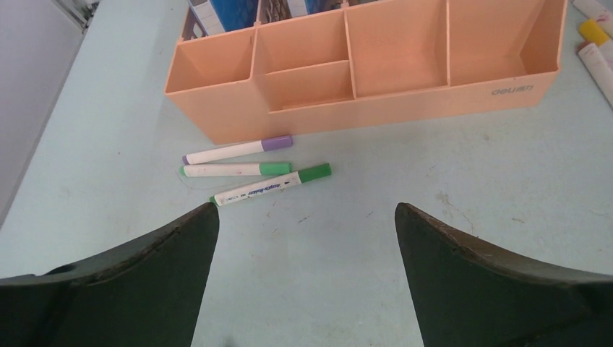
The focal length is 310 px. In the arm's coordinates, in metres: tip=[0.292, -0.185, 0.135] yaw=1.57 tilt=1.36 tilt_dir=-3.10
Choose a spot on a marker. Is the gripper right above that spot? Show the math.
Marker: at (273, 144)
Going straight down, the gripper lands at: (340, 263)
Gap right in the picture ≈ -0.060 m
Gap up in the picture ≈ 0.120 m
Picture right, in the arm's axes = (cos(yaw), sin(yaw)) = (cos(1.57), sin(1.57)) = (0.001, 1.000)
Picture up, in the arm's axes = (-sin(yaw), cos(yaw)) = (-1.000, 0.001)
Move = gap right · picture right + gap up · picture up = -0.060 · (0.001, 1.000) + 0.120 · (-1.000, 0.001) = (-0.120, -0.060) m
Target = tip + move = (0.292, -0.185) + (-0.120, -0.060) = (0.172, -0.245) m
Distance to move = √((-0.120)² + (-0.060)²) = 0.134 m
Lined up (within 0.02 m)? 0.134 ≥ 0.02, so no
